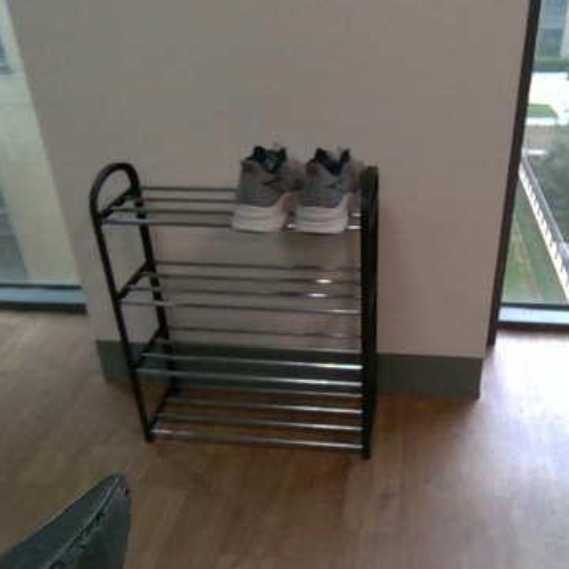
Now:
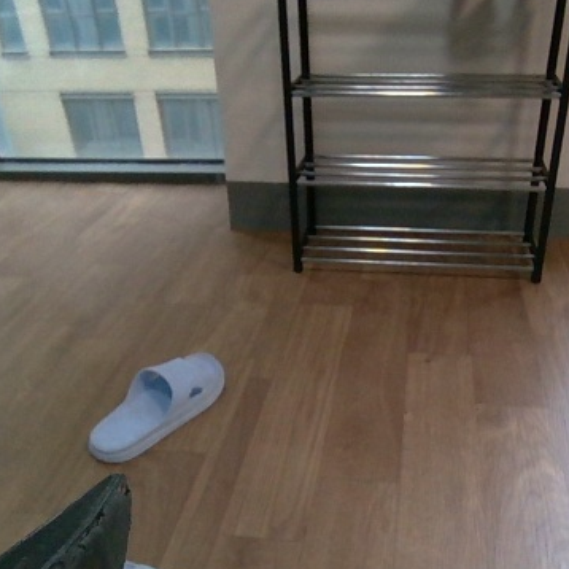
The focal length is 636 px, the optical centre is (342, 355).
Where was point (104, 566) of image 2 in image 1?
on the gripper
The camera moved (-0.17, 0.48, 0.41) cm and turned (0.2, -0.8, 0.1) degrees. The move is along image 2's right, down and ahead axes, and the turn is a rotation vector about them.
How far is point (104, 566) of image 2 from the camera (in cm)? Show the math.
In image 1: it moves with the camera, so can't triangulate
Depth by eye: about 8.8 cm
